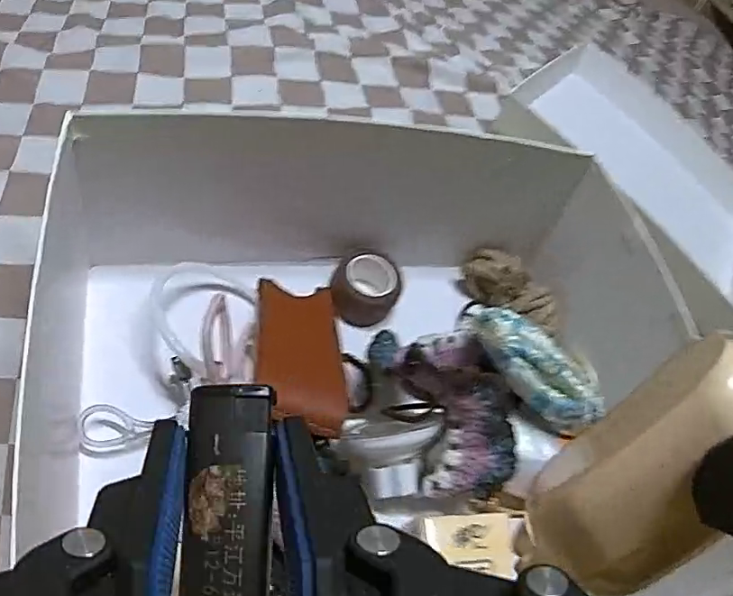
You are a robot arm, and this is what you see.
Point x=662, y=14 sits 1019 mm from the camera.
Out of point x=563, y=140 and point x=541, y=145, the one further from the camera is point x=563, y=140.
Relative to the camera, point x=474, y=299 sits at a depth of 377 mm.
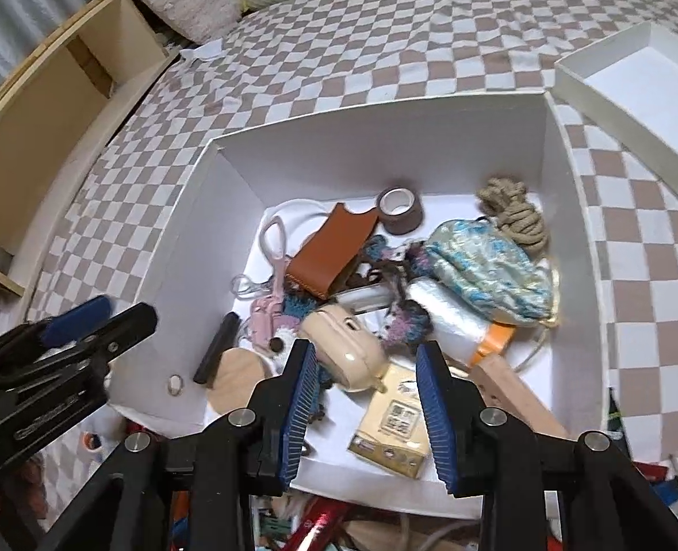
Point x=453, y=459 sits 68 mm from the camera.
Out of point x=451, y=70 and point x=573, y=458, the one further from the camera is point x=451, y=70.
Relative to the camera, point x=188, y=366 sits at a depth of 301 mm.
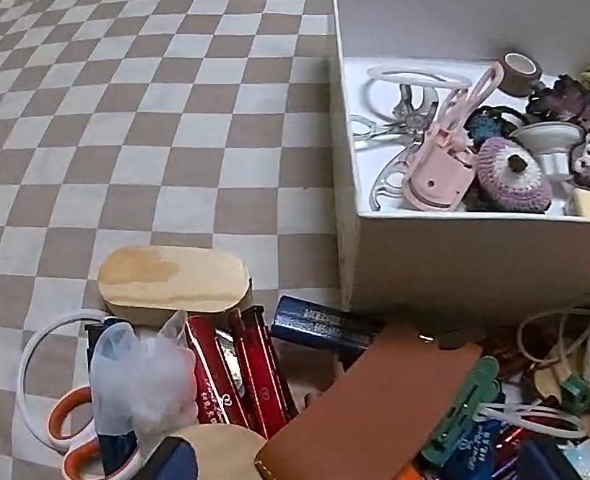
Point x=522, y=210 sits 246 mm from the camera.
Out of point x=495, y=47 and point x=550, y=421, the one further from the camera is point x=495, y=47.
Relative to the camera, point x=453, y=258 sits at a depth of 166 mm.
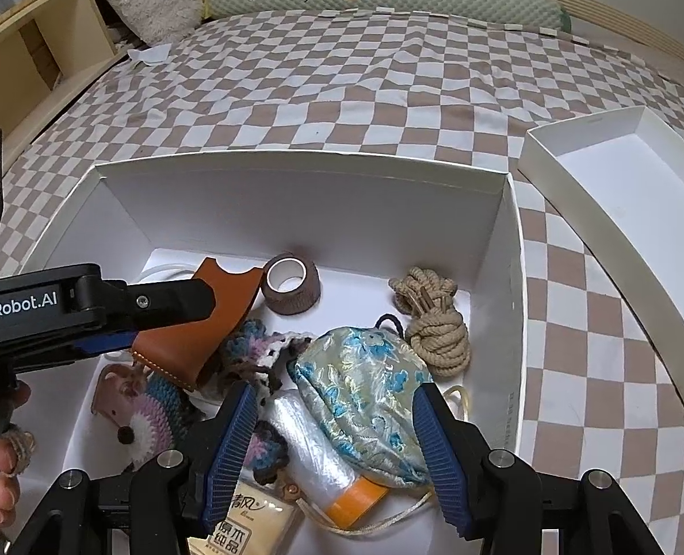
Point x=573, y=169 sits 318 mm from the camera.
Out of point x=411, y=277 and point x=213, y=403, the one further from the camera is point x=411, y=277.
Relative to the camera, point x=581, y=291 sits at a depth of 249 mm.
